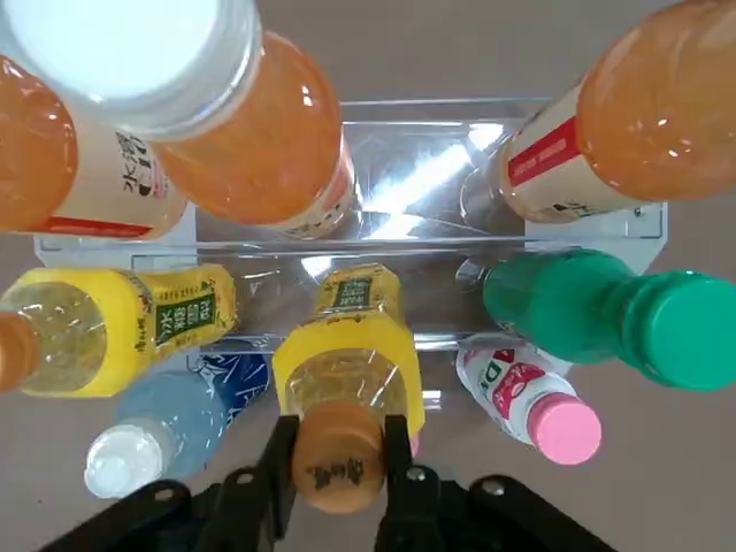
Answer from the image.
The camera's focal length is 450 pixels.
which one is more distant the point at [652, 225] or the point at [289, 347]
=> Comparing the point at [652, 225] with the point at [289, 347], the object at greater depth is the point at [652, 225].
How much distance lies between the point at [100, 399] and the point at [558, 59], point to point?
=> From the point at [100, 399] to the point at [558, 59] it is 0.594 m.
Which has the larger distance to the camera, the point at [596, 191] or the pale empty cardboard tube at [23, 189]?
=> I don't see any pale empty cardboard tube in this image.
